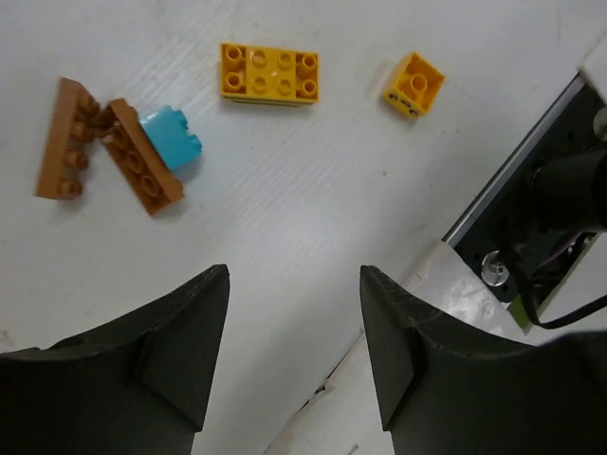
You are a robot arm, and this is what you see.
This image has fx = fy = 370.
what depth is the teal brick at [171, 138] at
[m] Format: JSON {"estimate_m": 0.207}
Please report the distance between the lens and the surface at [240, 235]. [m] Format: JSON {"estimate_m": 0.252}
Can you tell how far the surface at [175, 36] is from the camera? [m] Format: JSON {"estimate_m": 0.231}
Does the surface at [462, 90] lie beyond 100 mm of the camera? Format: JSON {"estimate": true}
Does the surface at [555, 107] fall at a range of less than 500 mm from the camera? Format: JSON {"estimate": true}
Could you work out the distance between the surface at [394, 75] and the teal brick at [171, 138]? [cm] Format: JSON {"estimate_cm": 16.2}
